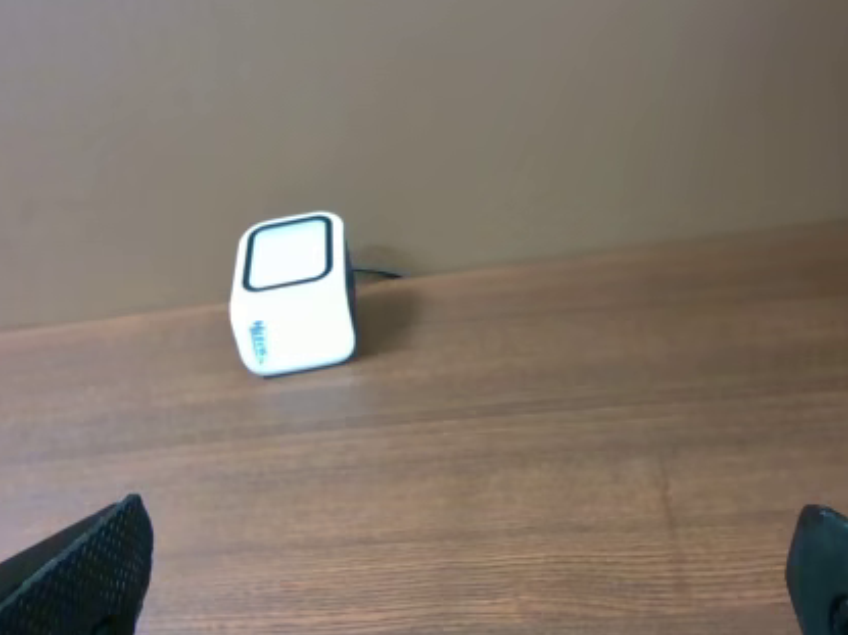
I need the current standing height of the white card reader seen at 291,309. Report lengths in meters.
I'd say 0.087 meters.
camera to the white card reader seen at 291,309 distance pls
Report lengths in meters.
Approximately 0.496 meters.
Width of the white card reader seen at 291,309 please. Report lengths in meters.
0.093 meters, roughly.
